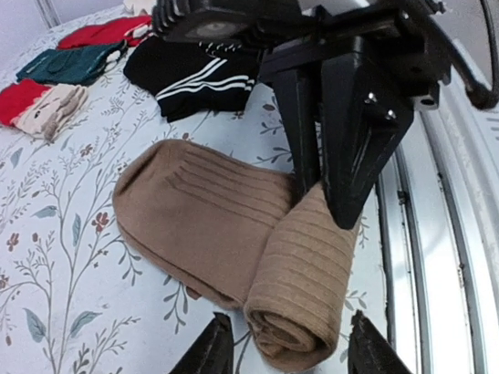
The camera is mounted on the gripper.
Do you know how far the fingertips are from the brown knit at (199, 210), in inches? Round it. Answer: 4
